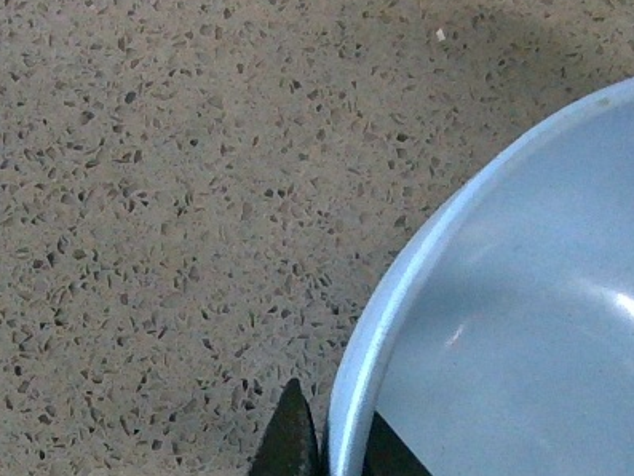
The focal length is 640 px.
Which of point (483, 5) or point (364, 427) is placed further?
point (483, 5)

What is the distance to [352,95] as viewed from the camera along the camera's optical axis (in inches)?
6.26

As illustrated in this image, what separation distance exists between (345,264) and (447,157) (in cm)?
3.8

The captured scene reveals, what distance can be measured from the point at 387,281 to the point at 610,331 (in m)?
0.073

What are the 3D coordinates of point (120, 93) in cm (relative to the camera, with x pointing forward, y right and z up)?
(14.6, -4.6, 3.4)

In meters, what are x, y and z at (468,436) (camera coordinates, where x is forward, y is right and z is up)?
(0.127, 0.030, -0.039)

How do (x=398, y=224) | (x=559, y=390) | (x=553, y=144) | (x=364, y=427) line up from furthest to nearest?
(x=398, y=224)
(x=559, y=390)
(x=553, y=144)
(x=364, y=427)

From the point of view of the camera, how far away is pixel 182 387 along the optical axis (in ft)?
0.440

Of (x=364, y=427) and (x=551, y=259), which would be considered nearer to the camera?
(x=364, y=427)

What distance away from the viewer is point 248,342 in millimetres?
140

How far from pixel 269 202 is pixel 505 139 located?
63 millimetres

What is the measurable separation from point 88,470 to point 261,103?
0.300 feet

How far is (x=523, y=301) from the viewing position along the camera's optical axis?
0.425ft

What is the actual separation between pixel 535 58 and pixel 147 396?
0.130 m

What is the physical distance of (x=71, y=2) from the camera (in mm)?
148

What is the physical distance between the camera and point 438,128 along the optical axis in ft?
0.532

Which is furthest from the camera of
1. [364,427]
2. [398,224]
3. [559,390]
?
[398,224]

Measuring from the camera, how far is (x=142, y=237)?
0.139 m

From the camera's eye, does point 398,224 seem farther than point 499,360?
Yes

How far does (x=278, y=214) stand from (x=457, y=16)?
7.2cm

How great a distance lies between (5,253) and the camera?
0.132 meters

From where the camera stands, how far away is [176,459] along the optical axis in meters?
0.131

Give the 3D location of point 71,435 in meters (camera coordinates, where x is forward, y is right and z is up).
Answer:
(0.127, -0.051, -0.041)
